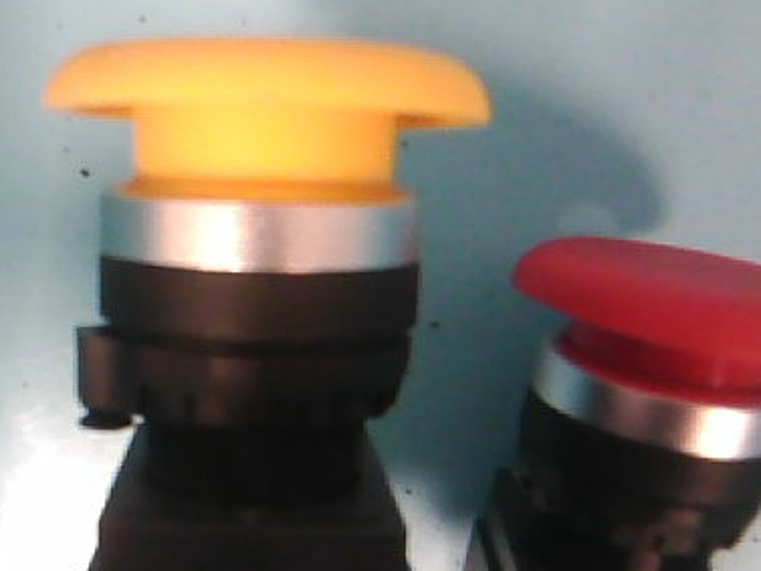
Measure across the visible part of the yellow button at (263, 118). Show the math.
Actual size ≈ 3.8 cm
Endpoints: (101, 115), (482, 123)
Size in pixels = sqrt((482 - 101)^2 + (123 - 115)^2) = 381 px
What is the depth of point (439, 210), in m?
0.147
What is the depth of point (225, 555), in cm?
8.3
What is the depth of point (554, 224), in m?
0.146
